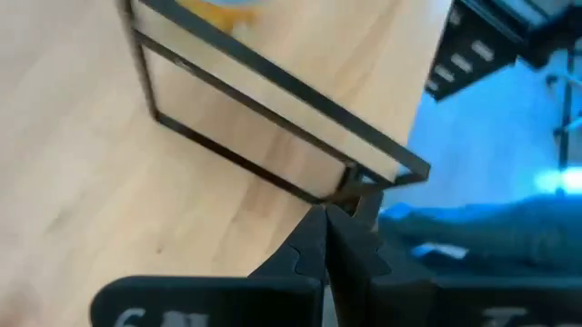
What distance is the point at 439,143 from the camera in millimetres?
1420

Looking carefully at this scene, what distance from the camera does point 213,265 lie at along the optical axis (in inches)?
11.62

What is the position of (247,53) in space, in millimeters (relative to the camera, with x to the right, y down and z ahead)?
(-25, -61, 158)

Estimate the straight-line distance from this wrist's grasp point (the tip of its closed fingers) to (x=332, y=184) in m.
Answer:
0.256

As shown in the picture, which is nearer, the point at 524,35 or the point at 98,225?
the point at 98,225

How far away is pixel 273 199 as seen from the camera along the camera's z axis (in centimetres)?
33.3

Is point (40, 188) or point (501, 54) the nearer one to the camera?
point (40, 188)

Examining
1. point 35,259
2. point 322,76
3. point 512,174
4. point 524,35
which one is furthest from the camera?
point 512,174

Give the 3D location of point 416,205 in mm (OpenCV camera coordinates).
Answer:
(537, 173, 1287)

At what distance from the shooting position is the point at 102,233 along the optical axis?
268 mm

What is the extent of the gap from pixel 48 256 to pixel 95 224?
1.62 inches

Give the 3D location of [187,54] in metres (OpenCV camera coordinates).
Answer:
(-0.060, -0.063, 0.165)

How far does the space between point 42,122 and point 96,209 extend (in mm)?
96

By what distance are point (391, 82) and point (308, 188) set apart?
0.206 meters

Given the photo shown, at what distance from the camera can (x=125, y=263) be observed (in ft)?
0.883

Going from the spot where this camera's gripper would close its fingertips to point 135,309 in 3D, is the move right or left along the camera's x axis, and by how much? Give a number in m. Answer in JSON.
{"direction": "left", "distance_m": 0.030}

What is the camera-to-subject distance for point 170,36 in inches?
6.29

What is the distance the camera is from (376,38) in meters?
0.432

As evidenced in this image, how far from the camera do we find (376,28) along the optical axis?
437 millimetres

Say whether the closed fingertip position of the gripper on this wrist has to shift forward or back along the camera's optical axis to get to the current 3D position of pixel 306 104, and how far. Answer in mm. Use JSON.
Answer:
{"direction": "forward", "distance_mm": 58}

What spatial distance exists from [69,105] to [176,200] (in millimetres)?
137

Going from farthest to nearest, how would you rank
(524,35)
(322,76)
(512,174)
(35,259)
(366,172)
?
(512,174) > (524,35) > (322,76) > (35,259) > (366,172)

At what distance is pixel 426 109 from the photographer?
56.78 inches

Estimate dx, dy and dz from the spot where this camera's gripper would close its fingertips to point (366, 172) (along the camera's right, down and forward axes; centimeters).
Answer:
(3.9, -1.5, 8.7)

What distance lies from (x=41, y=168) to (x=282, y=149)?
23.2 cm

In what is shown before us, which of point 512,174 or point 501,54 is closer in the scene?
point 501,54

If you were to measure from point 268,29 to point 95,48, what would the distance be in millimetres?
199
